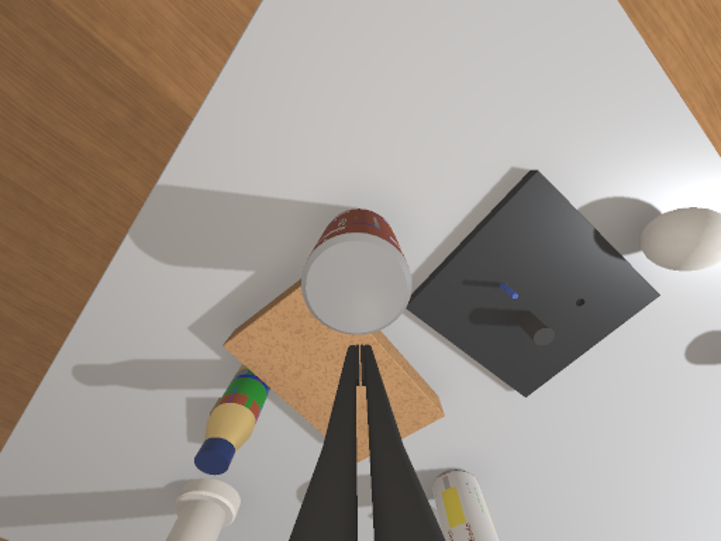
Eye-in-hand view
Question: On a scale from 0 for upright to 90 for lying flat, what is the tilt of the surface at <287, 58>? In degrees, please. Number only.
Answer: 90

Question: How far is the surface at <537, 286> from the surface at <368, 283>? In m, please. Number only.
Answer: 0.21

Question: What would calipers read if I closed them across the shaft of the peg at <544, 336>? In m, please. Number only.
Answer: 0.02

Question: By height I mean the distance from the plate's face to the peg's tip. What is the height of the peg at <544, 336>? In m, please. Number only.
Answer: 0.03

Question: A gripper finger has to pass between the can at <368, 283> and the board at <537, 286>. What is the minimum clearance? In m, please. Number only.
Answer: 0.04

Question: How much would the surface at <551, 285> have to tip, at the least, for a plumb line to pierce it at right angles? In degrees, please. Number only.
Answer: 0

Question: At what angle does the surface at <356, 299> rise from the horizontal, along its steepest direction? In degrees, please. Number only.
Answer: 0

